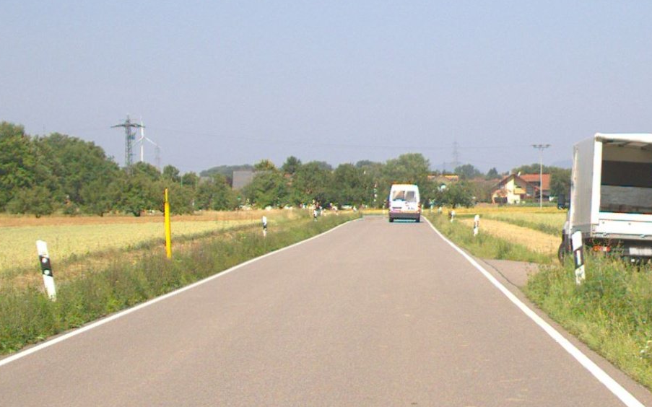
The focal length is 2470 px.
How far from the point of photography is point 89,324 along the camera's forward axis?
29.3 meters

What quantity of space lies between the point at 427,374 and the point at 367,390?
1754 millimetres

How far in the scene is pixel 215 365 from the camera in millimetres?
21718

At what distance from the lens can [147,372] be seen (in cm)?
2106

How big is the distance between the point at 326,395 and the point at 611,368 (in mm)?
4063

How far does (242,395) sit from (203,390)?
98cm

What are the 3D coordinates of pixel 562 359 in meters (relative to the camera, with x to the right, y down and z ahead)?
(2.13, 1.39, 22.18)

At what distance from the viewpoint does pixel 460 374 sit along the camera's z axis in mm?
20083

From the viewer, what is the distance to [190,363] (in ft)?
72.1

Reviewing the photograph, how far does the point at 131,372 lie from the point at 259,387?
2.57 m

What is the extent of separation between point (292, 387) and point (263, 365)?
2.68m

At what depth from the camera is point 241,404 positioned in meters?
17.4

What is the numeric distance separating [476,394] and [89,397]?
291 cm

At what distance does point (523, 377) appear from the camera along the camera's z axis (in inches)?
779

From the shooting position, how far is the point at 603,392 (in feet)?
60.7

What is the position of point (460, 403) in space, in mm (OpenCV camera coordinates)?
(945, 1398, 17380)

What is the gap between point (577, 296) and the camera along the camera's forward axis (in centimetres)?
3189

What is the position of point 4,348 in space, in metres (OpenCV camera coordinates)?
(-3.08, 1.39, 23.93)
